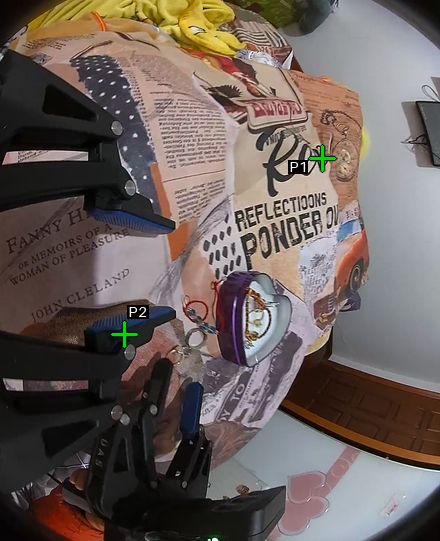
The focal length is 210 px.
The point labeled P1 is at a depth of 36 centimetres.
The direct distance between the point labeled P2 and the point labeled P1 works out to 46 centimetres.
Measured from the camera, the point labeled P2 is 8 centimetres away.
